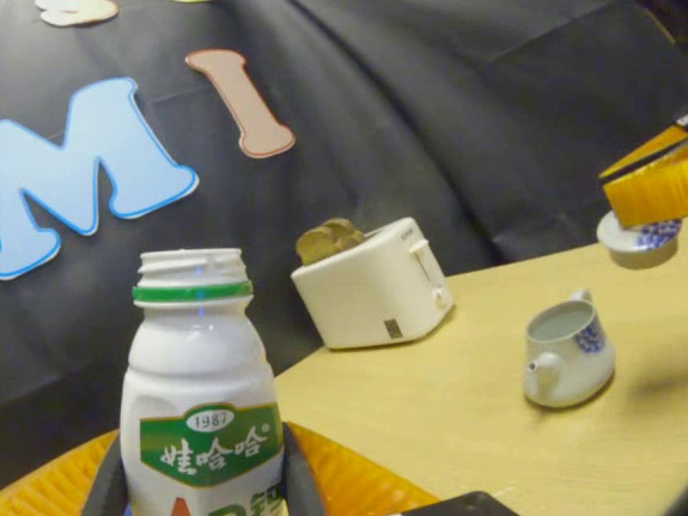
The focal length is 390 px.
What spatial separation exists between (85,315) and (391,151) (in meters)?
0.803

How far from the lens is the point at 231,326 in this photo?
10.9 cm

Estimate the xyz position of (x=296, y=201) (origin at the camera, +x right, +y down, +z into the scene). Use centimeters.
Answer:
(-9.4, -12.9, 77.6)

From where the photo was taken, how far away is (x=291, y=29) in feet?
2.991

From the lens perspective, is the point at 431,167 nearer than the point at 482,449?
No

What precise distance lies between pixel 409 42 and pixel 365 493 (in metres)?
1.096

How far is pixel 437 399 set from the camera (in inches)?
15.25

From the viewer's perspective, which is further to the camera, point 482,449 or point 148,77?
point 148,77

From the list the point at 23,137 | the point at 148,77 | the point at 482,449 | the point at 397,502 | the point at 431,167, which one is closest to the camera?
the point at 397,502

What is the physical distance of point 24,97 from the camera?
1.480 feet

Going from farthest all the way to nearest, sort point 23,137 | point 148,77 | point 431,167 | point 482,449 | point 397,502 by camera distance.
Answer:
point 431,167 → point 148,77 → point 23,137 → point 482,449 → point 397,502

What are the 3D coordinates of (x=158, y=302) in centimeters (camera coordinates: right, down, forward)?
(-5.1, 1.4, 9.9)

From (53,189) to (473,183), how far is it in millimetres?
938

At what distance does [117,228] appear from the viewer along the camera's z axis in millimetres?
522

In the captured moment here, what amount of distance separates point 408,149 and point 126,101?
67.0 centimetres

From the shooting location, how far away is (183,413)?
9.3cm

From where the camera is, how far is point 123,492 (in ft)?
0.287

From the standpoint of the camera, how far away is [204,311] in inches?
4.10

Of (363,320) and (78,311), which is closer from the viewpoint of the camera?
(78,311)

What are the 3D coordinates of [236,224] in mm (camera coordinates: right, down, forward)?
(-188, -68, 664)

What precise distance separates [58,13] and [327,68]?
2.256 ft

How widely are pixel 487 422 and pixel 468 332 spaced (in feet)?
0.754

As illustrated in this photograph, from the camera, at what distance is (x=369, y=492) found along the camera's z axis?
9.0 cm
